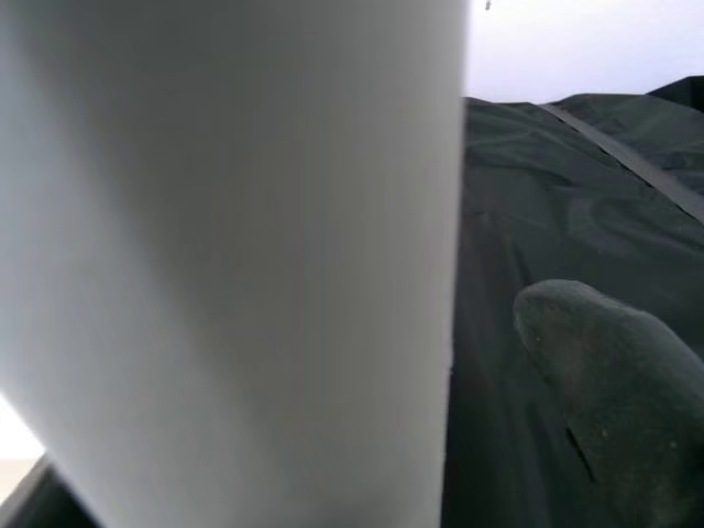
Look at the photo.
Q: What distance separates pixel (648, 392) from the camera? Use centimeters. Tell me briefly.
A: It's roughly 6.3 cm from the lens.
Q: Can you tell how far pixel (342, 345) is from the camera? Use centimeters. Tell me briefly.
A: It's 4.8 cm away.
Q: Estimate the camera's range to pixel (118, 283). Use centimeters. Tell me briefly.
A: Estimated at 3.8 cm.
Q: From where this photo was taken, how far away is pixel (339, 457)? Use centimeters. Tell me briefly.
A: I'd say 7.2 cm.
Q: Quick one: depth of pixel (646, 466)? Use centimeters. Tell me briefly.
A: Roughly 6.8 cm from the viewpoint.
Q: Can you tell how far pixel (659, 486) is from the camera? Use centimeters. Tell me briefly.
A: Close to 6.7 cm.
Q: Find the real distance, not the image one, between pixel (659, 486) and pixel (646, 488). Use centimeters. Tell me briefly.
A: ~0.2 cm
